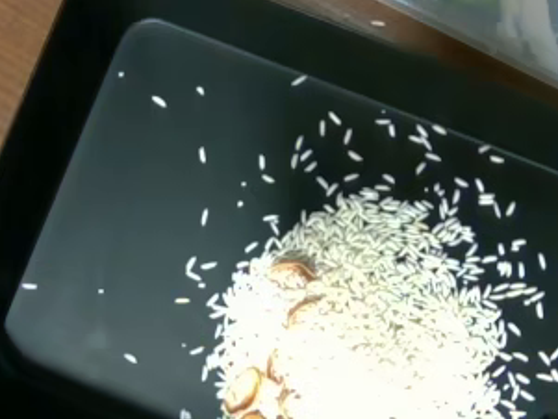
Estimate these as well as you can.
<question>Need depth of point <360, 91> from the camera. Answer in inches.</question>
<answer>Roughly 10.3 in</answer>
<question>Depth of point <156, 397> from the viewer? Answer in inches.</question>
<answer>Roughly 9.9 in</answer>
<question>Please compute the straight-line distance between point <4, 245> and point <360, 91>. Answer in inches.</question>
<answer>Roughly 6.4 in</answer>
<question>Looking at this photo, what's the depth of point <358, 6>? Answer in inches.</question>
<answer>Roughly 10.7 in</answer>
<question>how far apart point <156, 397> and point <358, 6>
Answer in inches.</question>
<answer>Roughly 7.5 in</answer>
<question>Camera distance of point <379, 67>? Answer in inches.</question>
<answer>Roughly 9.7 in</answer>
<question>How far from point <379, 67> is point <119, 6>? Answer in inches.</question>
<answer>Roughly 4.4 in</answer>
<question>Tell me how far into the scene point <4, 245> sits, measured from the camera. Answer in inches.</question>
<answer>Roughly 9.5 in</answer>
